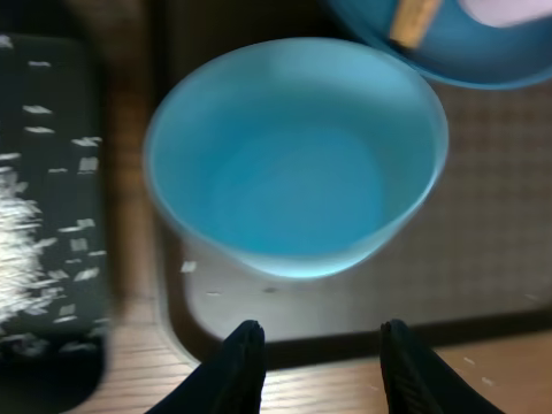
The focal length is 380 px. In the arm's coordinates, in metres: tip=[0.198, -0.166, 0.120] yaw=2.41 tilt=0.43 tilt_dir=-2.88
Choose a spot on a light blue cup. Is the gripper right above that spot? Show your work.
Light blue cup: pixel (297, 144)
Going straight down, the gripper lands at: (264, 242)
Offset right in the picture ~ 0.014 m
Offset up in the picture ~ 0.056 m
Picture right, in the arm's axes = (cos(yaw), sin(yaw)) = (cos(2.41), sin(2.41)) = (-0.744, 0.668)
Picture up, in the arm's axes = (-sin(yaw), cos(yaw)) = (-0.668, -0.744)
Move = offset right * picture right + offset up * picture up = 0.014 * (-0.744, 0.668) + 0.056 * (-0.668, -0.744) = (-0.048, -0.032) m
Goal = tip + move = (0.198, -0.166) + (-0.048, -0.032) = (0.150, -0.198) m
Distance to move = sqrt((-0.048)**2 + (-0.032)**2) = 0.058 m
Lined up (within 0.02 m)? 0.058 >= 0.02, so no
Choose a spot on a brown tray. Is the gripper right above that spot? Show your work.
Brown tray: pixel (485, 271)
Going straight down, the gripper lands at: (264, 242)
Offset right in the picture ~ 0.150 m
Offset up in the picture ~ -0.025 m
Picture right, in the arm's axes = (cos(yaw), sin(yaw)) = (cos(2.41), sin(2.41)) = (-0.744, 0.668)
Picture up, in the arm's axes = (-sin(yaw), cos(yaw)) = (-0.668, -0.744)
Move = offset right * picture right + offset up * picture up = 0.150 * (-0.744, 0.668) + (-0.025) * (-0.668, -0.744) = (-0.095, 0.119) m
Goal = tip + move = (0.198, -0.166) + (-0.095, 0.119) = (0.103, -0.047) m
Distance to move = sqrt((-0.095)**2 + 0.119**2) = 0.152 m
Lined up (within 0.02 m)? 0.152 >= 0.02, so no
